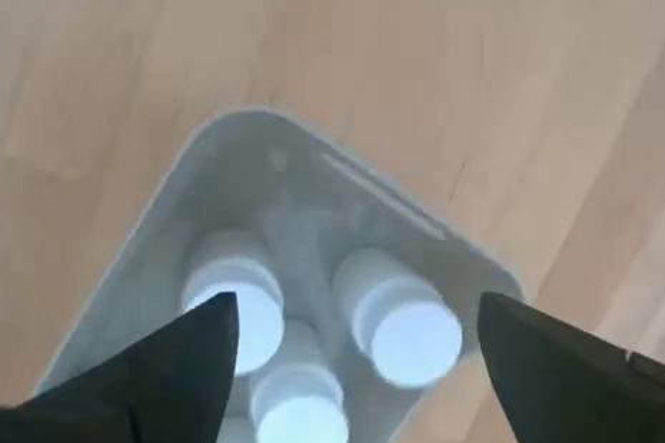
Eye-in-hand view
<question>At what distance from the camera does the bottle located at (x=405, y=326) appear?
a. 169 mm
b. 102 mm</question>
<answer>a</answer>
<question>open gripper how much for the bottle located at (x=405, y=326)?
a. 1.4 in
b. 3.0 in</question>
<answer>a</answer>
